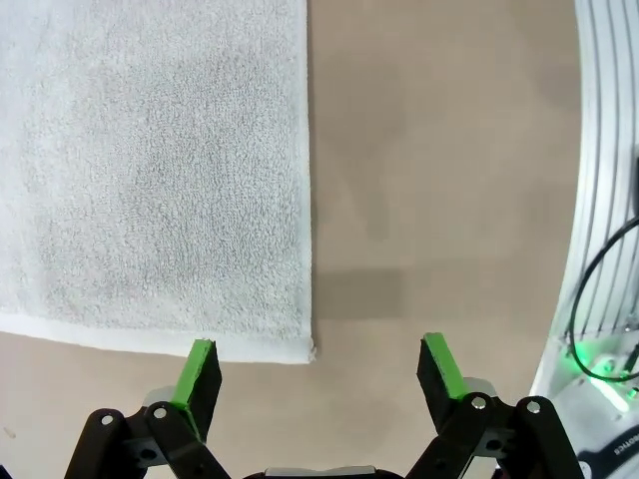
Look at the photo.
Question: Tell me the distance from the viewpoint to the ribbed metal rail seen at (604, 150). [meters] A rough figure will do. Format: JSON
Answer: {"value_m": 0.28}

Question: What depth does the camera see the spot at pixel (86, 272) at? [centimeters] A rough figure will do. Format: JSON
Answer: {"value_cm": 19}

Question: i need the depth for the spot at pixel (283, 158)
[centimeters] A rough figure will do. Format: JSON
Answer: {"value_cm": 16}

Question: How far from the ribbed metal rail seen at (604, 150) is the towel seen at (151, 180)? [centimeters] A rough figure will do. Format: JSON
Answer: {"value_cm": 40}

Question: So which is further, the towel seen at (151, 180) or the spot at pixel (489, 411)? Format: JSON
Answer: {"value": "towel seen at (151, 180)"}

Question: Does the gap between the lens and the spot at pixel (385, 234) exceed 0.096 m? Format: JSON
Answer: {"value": true}

